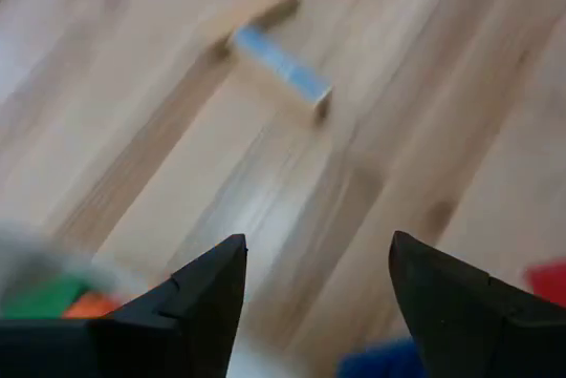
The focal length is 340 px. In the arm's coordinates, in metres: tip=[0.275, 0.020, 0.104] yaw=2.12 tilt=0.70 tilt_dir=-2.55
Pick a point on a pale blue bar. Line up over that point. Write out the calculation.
Pale blue bar: pixel (282, 65)
Going straight down, the gripper lands at: (309, 281)
Offset right in the picture ≈ -0.013 m
Offset up in the picture ≈ 0.125 m
Picture right, in the arm's axes = (cos(yaw), sin(yaw)) = (cos(2.12), sin(2.12)) = (-0.522, 0.853)
Picture up, in the arm's axes = (-sin(yaw), cos(yaw)) = (-0.853, -0.522)
Move = offset right × picture right + offset up × picture up = -0.013 × (-0.522, 0.853) + 0.125 × (-0.853, -0.522) = (-0.100, -0.076) m
Target = tip + move = (0.275, 0.020) + (-0.100, -0.076) = (0.175, -0.056) m
Distance to move = √((-0.100)² + (-0.076)²) = 0.126 m
Lined up already (within 0.02 m)? 0.126 ≥ 0.02, so no
